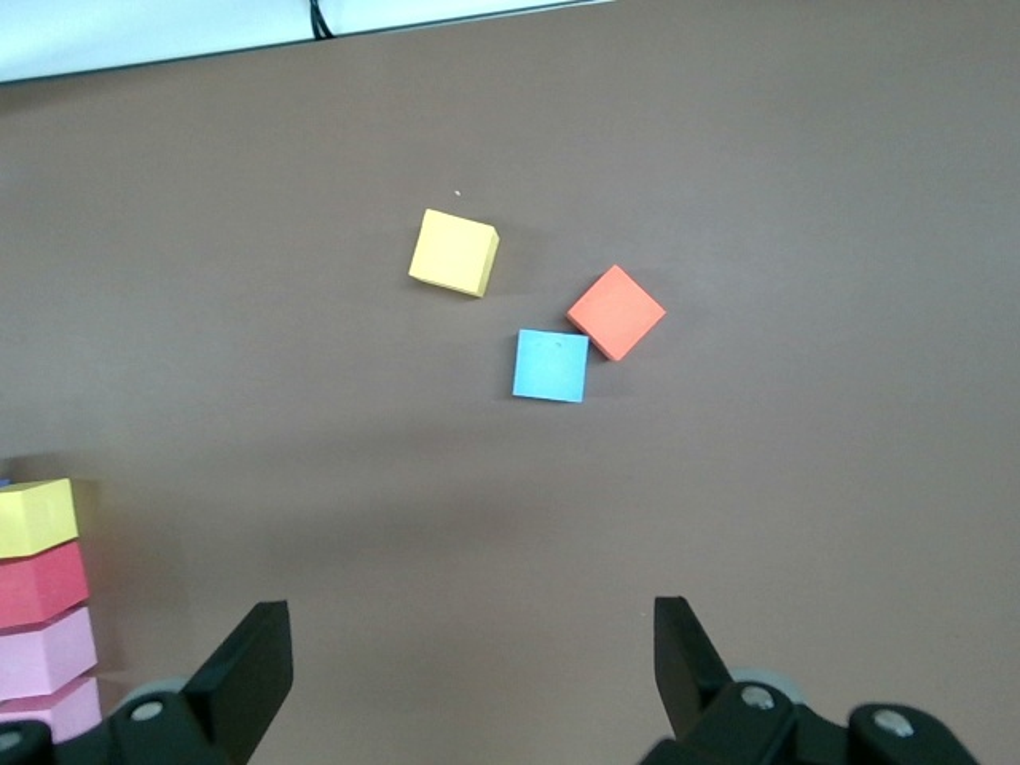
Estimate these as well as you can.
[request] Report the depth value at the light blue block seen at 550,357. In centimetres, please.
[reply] It's 54.4 cm away.
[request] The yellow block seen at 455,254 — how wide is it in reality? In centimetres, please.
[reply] Close to 6.7 cm.
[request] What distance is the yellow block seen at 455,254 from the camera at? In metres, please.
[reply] I'd estimate 0.542 m.
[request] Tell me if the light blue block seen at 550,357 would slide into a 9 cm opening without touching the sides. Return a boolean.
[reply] true
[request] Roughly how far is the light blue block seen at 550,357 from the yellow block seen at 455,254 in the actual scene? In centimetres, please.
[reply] 12.4 cm or so.
